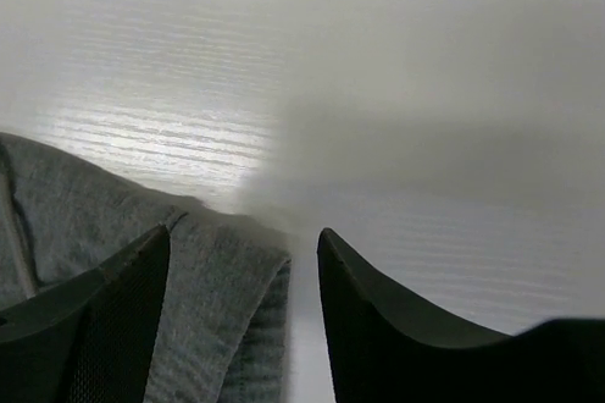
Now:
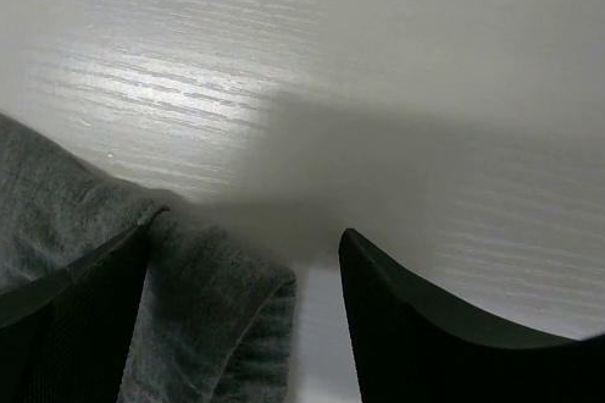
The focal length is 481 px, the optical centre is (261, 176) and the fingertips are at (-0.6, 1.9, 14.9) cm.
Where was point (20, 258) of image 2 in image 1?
[69, 252]
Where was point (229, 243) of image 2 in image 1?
[240, 235]
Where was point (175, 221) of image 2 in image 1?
[196, 222]
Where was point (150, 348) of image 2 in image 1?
[180, 319]
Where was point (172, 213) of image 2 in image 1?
[193, 216]
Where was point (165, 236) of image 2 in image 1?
[190, 231]
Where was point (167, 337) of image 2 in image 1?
[196, 309]
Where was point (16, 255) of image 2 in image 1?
[66, 250]
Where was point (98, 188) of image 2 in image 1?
[133, 196]
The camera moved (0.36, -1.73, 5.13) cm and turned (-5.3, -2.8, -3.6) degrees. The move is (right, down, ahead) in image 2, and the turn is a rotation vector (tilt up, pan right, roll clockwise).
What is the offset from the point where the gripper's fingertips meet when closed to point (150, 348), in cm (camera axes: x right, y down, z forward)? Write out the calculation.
Match in image 1: (180, 319)
Lens distortion: small
With the camera's turn undone = (180, 319) rotated by (5.3, 2.8, 3.6) degrees = (198, 266)
Shift in y = 266 - 348 = -82 px
Pixels from centre = 266 - 176 = 90 px
Depth = (focal length * move down - pixels from centre * move ahead) / shift = (481 * (-1.73) - 90 * 5.13) / (-82) = (-832.13 - 461.7) / (-82) = -1293.83 / (-82) = 15.8 cm
Right of the camera = (x - centre x) * depth / focal length = (150 - 261) * 15.8 / 481 = -3.6 cm
Down from the camera = (y - centre y) * depth / focal length = (348 - 176) * 15.8 / 481 = 5.6 cm
Offset = (right, down, depth) - fingertips = (-3.6, 5.6, 15.8) - (-0.6, 1.9, 14.9) = (-3.0, 3.7, 0.9) cm
Between the fingers? no
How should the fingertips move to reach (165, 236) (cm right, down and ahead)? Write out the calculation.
Match in image 1: (190, 231)
Lens distortion: small
With the camera's turn undone = (190, 231) rotated by (5.3, 2.8, 3.6) degrees = (212, 182)
Shift in y = 182 - 236 = -54 px
Pixels from centre = 182 - 176 = 6 px
Depth = (focal length * move down - pixels from centre * move ahead) / shift = (481 * (-1.73) - 6 * 5.13) / (-54) = (-832.13 - 30.78) / (-54) = -862.91 / (-54) = 16.0 cm
Right of the camera = (x - centre x) * depth / focal length = (165 - 261) * 16.0 / 481 = -3.2 cm
Down from the camera = (y - centre y) * depth / focal length = (236 - 176) * 16.0 / 481 = 2.0 cm
Offset = (right, down, depth) - fingertips = (-3.2, 2.0, 16.0) - (-0.6, 1.9, 14.9) = (-2.6, 0.1, 1.1) cm
Between the fingers? maybe
